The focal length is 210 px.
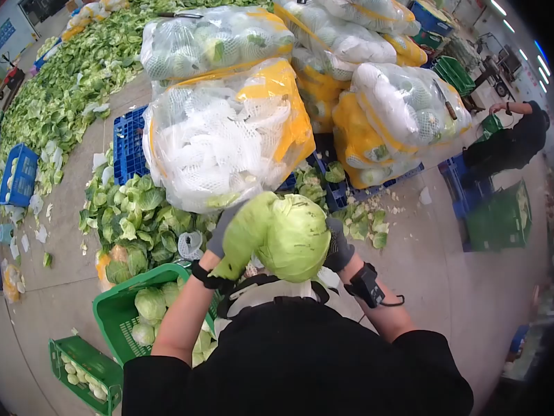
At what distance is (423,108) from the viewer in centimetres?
69.4

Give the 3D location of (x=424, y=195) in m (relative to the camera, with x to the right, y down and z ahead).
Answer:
(1.467, -0.112, 1.738)

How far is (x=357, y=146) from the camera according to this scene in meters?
1.04

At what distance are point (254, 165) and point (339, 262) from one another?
450mm

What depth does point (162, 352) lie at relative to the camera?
261mm

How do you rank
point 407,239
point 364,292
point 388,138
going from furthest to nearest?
point 407,239
point 388,138
point 364,292

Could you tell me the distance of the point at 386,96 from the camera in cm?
73.7

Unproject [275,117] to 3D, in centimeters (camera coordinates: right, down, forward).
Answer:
(0.1, -29.5, 65.3)

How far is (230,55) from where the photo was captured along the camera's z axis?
27.86 inches

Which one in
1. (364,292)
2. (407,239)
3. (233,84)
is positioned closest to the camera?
(364,292)

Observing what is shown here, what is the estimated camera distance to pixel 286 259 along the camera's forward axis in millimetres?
270

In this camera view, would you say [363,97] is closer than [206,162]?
No

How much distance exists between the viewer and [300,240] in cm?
27.2

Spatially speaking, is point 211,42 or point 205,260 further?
point 211,42

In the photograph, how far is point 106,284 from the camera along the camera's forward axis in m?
0.89

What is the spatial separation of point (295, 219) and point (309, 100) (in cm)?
112.5

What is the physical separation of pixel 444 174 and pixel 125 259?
2960mm

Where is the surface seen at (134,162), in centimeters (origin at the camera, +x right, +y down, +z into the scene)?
(-99.7, -31.9, 123.3)

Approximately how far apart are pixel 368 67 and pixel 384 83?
4.36 inches

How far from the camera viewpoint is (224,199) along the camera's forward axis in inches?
28.52

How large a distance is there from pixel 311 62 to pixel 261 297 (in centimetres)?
112.8

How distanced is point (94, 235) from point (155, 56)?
142.4 centimetres

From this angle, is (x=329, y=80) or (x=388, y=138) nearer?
(x=388, y=138)
